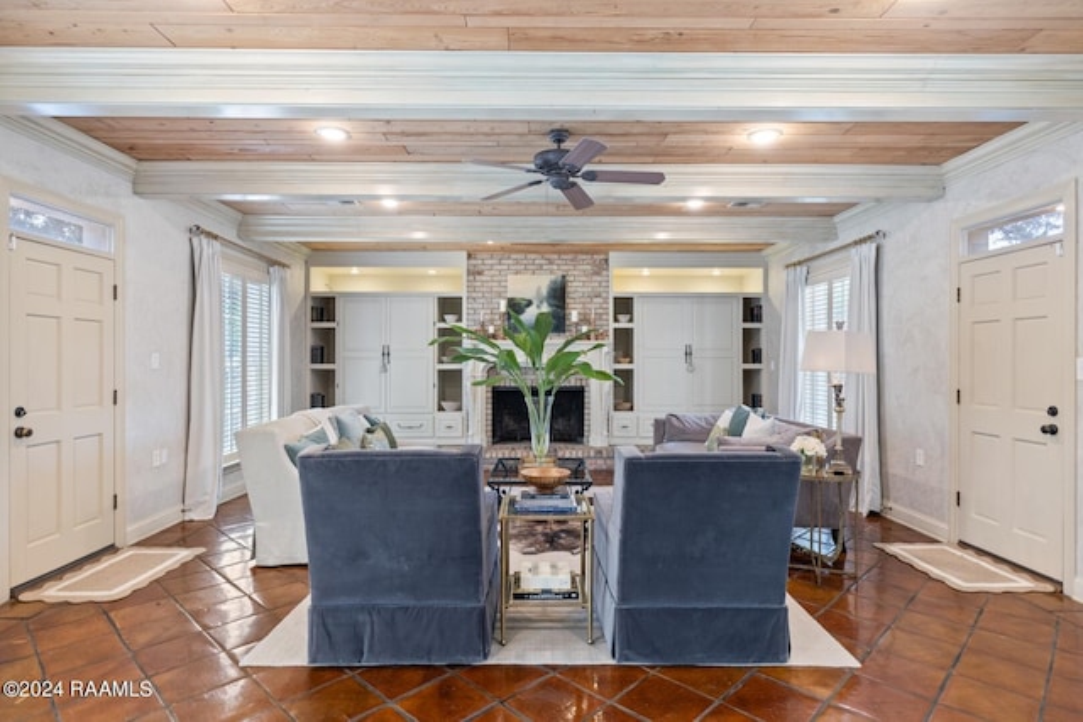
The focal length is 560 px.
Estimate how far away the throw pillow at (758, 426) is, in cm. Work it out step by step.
Edges: (741, 438), (776, 421)
Actual span ≈ 32.1 cm
Apparent span = sqrt((776 - 741)^2 + (438 - 421)^2) = 39 px
Distance = focal length * actual span / apparent span = 560 * 32.1 / 39 = 460.9 cm
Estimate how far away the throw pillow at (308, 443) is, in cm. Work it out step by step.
Edges: (287, 456), (327, 433)
Actual span ≈ 31.7 cm
Apparent span = sqrt((327 - 287)^2 + (456 - 433)^2) = 46 px
Distance = focal length * actual span / apparent span = 560 * 31.7 / 46 = 385.9 cm
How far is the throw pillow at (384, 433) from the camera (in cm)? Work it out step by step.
Edges: (361, 444), (398, 444)
Actual span ≈ 30.2 cm
Apparent span = 398 - 361 = 37 px
Distance = focal length * actual span / apparent span = 560 * 30.2 / 37 = 457.1 cm
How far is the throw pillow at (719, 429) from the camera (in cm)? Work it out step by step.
Edges: (733, 407), (708, 451)
Actual span ≈ 44.0 cm
Apparent span = sqrt((733 - 708)^2 + (451 - 407)^2) = 51 px
Distance = focal length * actual span / apparent span = 560 * 44.0 / 51 = 483.1 cm
